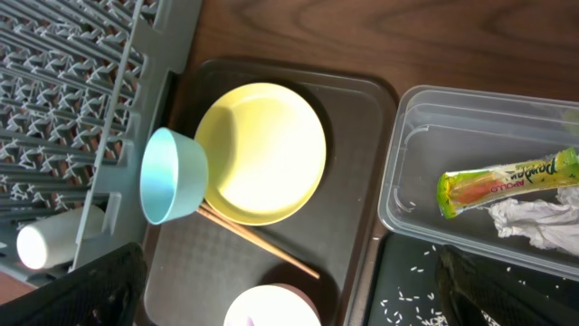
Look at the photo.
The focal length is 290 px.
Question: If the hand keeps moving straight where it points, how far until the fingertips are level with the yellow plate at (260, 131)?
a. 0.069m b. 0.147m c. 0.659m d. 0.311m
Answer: d

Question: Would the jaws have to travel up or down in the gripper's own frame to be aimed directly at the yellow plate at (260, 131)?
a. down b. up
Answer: a

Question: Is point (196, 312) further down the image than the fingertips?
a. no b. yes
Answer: b

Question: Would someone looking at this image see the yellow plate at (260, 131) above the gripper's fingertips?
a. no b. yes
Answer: b

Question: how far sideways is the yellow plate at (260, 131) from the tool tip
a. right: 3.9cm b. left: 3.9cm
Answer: b

